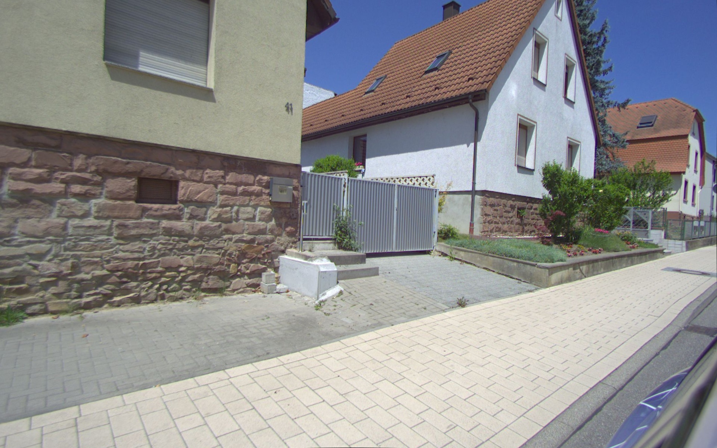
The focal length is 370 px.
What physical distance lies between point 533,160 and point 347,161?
20.2 ft

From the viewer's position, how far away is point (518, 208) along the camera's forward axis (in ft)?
37.0

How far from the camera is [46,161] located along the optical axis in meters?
4.17

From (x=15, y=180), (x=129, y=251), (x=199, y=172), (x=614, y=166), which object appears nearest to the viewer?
(x=15, y=180)

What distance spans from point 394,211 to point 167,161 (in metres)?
4.47

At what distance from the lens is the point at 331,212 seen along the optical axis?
682 centimetres

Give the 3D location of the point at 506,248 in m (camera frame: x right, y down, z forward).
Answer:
(3.17, 0.58, 7.69)

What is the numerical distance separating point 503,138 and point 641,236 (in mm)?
7892

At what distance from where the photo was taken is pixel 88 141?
4390 millimetres

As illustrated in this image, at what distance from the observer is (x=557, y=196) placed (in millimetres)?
10295

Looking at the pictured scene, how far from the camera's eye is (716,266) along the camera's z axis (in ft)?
36.4

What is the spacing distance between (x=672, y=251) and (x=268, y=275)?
15.2m

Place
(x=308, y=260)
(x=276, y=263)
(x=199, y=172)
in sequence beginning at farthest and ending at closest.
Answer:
1. (x=276, y=263)
2. (x=308, y=260)
3. (x=199, y=172)

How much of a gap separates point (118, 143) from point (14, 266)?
5.58 feet

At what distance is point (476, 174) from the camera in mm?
10151

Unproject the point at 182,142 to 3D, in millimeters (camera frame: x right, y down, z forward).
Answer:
(-2332, -1014, 5038)

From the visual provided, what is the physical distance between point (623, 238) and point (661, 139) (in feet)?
77.3

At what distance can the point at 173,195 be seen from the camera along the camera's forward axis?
17.0ft

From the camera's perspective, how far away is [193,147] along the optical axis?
510 cm

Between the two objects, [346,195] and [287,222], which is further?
[346,195]

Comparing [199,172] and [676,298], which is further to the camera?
[676,298]

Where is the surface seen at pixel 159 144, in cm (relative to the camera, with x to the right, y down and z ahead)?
(-257, -95, 490)

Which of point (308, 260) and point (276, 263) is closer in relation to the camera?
point (308, 260)
